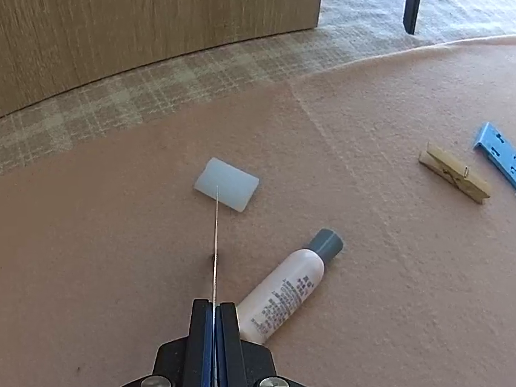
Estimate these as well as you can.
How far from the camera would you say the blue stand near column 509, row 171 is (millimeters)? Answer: approx. 225 mm
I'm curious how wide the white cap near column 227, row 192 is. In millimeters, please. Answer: approx. 21 mm
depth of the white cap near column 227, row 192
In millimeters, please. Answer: approx. 192 mm
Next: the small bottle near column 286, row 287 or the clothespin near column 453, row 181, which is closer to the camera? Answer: the small bottle
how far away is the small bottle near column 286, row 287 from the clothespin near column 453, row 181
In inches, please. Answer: approx. 6.0 in
